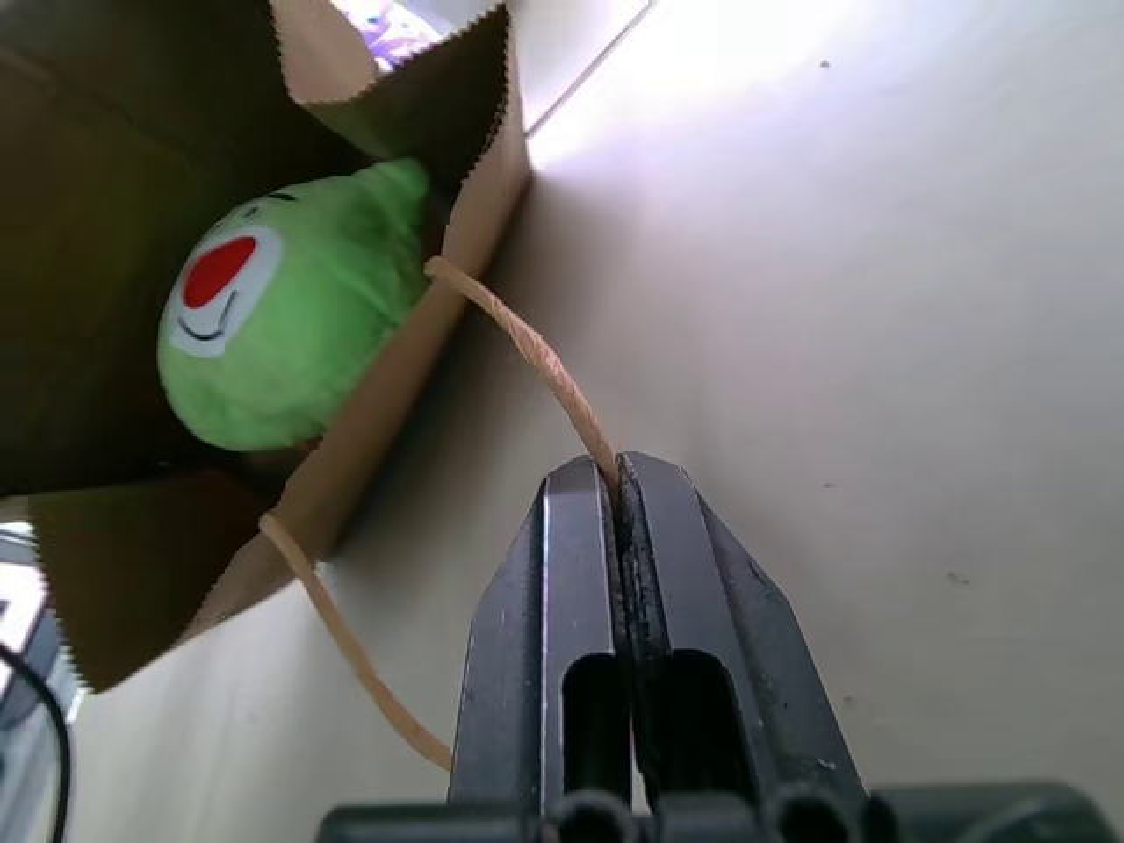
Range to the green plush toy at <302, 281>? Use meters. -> 0.187 meters.
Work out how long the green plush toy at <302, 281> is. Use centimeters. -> 9.8 centimeters.
